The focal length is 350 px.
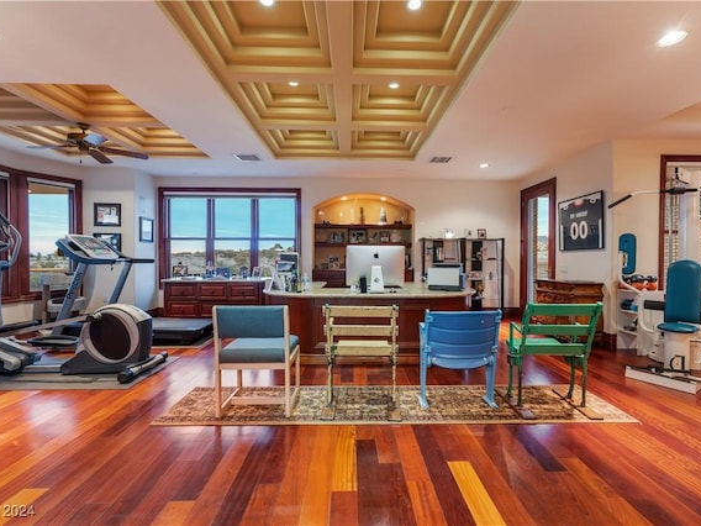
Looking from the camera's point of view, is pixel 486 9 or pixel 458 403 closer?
pixel 486 9

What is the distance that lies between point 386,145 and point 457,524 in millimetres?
5246

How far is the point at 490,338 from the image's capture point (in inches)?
113

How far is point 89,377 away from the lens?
378 cm

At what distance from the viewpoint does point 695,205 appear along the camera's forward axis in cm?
389

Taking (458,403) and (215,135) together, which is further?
(215,135)

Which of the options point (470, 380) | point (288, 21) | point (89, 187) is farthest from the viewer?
point (89, 187)

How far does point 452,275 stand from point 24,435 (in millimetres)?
4179

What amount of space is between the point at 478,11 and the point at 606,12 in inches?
32.7

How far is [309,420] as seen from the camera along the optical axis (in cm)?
275

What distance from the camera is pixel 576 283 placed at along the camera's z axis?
16.2 feet

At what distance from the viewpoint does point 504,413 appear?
111 inches

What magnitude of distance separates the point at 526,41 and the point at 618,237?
3.42m

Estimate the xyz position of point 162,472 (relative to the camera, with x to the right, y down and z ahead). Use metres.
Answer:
(-1.13, 1.26, 2.13)

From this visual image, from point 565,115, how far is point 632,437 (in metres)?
3.30

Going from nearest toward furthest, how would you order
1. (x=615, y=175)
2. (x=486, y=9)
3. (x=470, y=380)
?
(x=486, y=9), (x=470, y=380), (x=615, y=175)

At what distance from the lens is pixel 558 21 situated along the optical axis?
7.67 feet

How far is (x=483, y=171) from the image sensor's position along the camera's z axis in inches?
259

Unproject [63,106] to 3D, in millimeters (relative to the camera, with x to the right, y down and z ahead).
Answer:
(-3364, -1833, 4190)

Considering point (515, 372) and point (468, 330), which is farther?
point (515, 372)

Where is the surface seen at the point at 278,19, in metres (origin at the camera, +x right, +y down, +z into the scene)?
(-0.60, -2.04, 2.94)

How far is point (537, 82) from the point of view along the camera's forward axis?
315 centimetres

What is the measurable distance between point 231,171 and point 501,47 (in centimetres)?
548
